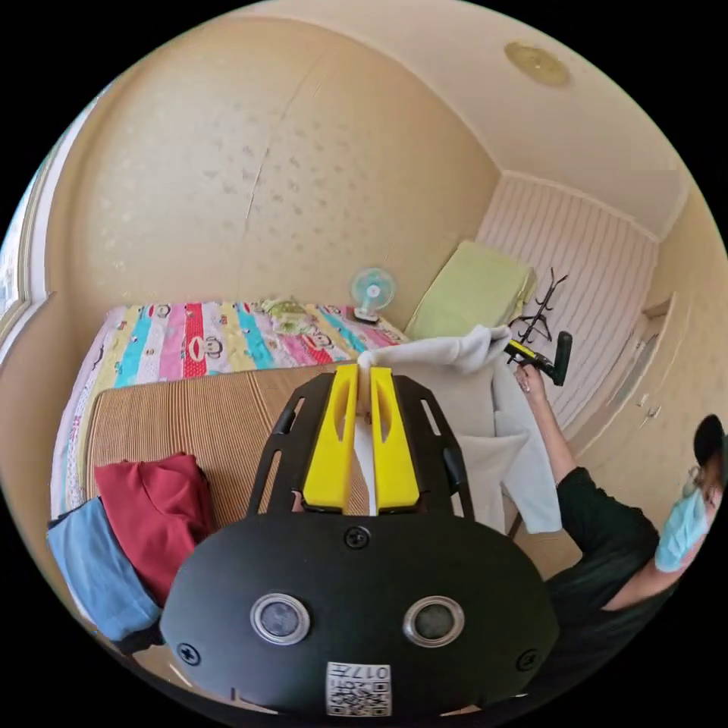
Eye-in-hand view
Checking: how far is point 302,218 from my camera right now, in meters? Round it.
1.26 meters
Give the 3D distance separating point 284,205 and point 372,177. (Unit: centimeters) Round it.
76 centimeters
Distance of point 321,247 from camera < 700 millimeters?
No
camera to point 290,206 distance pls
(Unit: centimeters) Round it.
116 centimeters
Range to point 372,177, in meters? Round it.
1.30 meters
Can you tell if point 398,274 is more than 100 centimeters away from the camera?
Yes
